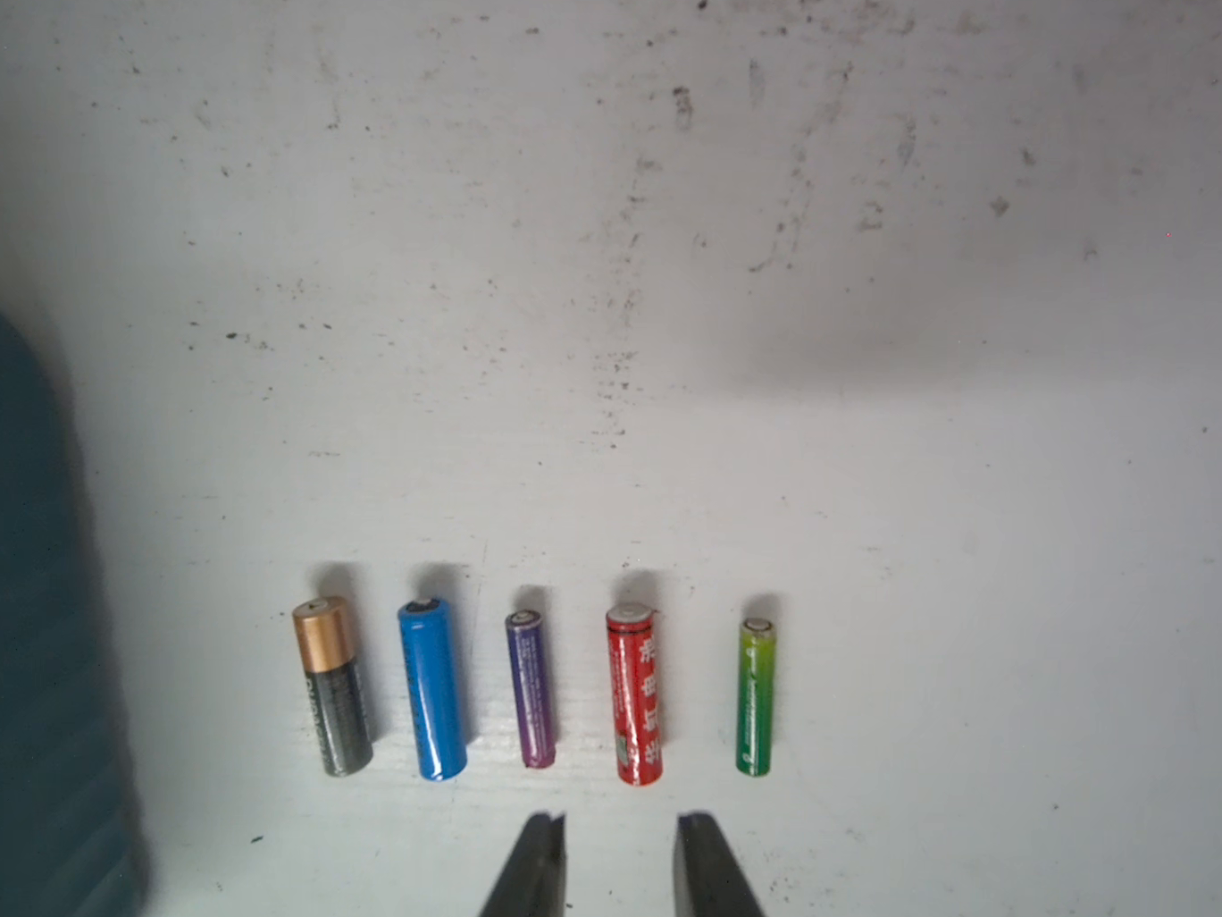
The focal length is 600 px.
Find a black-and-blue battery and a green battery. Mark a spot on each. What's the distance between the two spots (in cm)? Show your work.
Black-and-blue battery: pixel (428, 636), depth: about 16.4 cm
Green battery: pixel (756, 629), depth: about 16.6 cm
Offset in the image plane: about 9.0 cm
Depth offset = 16.6 - 16.4 = 0.2 cm
Distance = sqrt(offset in the image plane^2 + depth offset^2) = sqrt(9.0^2 + 0.2^2) = 9.0 cm
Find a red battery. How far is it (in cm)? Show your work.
Location: (631, 618)
Opposite edges: (628, 602), (641, 785)
Size in pixels = sqrt((641 - 628)^2 + (785 - 602)^2) = 183 px
Actual size: about 5.0 cm
Depth = focal length * actual size / size in pixels = 600 * 5.0 / 183 = 16.4 cm
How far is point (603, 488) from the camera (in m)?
0.164
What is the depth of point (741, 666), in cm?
16.8
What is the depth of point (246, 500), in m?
0.168
